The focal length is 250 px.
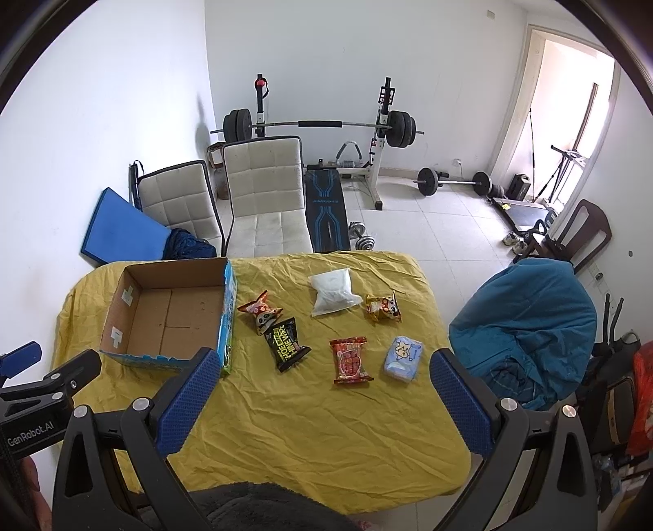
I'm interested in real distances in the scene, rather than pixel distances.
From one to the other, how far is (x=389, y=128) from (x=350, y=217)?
31.08 inches

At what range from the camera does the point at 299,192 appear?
1.252 meters

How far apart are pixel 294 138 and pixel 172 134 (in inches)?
34.09

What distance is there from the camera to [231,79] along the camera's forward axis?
1479 mm

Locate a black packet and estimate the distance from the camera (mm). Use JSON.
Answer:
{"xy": [286, 343], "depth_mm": 543}

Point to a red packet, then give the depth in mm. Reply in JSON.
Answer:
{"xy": [350, 360], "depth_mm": 515}

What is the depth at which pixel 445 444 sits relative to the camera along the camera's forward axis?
0.408 meters

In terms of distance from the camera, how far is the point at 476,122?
179.5 centimetres

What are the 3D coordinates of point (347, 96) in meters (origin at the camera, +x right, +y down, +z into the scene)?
(0.192, -1.479, 1.682)

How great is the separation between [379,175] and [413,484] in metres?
2.494

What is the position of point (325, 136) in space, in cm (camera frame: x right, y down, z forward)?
(1.2, -122.2, 196.2)

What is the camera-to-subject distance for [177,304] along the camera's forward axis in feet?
1.936

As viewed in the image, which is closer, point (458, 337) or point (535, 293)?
point (535, 293)

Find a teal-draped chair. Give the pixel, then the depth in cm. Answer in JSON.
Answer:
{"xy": [526, 319], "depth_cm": 69.5}

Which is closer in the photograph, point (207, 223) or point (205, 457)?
point (205, 457)

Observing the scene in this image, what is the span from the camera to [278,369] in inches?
20.31

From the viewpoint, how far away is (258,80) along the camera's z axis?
1.346 meters

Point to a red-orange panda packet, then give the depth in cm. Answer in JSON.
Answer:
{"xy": [260, 311], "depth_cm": 56.1}

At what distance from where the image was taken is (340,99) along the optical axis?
66.94 inches

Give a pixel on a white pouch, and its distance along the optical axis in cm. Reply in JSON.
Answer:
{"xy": [334, 291], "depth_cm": 59.6}

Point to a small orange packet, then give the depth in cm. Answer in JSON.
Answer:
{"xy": [383, 308], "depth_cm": 58.4}

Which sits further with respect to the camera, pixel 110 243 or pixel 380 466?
pixel 110 243

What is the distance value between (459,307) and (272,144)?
1.426m
